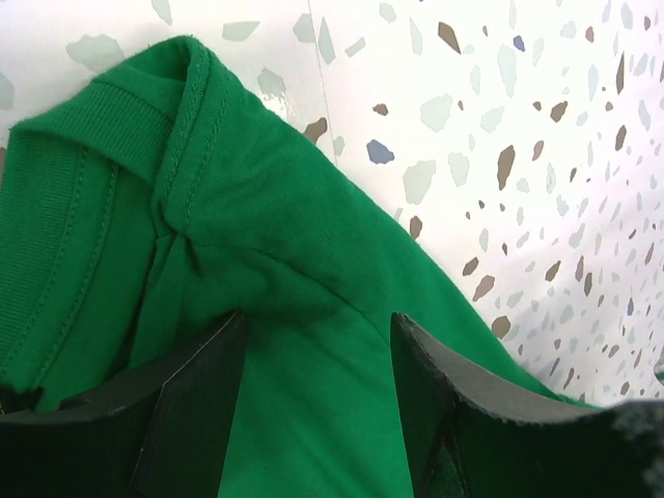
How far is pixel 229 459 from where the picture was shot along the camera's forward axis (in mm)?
159

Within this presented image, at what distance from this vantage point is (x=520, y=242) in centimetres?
25.0

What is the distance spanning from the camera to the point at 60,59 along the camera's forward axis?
108mm

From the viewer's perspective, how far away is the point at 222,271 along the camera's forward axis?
0.136 metres

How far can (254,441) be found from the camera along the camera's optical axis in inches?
6.45

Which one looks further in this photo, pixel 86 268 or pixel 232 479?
pixel 232 479

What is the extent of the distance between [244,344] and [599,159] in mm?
280

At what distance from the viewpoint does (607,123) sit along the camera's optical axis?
0.282 meters

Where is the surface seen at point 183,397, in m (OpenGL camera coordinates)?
(-0.034, -0.032, -0.087)

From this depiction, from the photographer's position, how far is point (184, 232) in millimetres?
124

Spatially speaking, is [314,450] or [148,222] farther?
[314,450]

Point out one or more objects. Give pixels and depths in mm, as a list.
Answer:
- collar (125, 136): 110 mm

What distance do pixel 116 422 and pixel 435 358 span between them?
2.68 inches

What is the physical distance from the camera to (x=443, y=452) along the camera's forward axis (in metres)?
0.080

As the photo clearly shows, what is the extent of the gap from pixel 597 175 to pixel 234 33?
27.1 cm

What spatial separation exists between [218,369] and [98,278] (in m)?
0.045

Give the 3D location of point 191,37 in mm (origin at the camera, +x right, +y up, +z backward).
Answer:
(-43, 63, -117)

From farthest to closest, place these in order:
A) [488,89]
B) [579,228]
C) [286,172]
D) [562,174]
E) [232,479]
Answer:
[579,228]
[562,174]
[488,89]
[232,479]
[286,172]
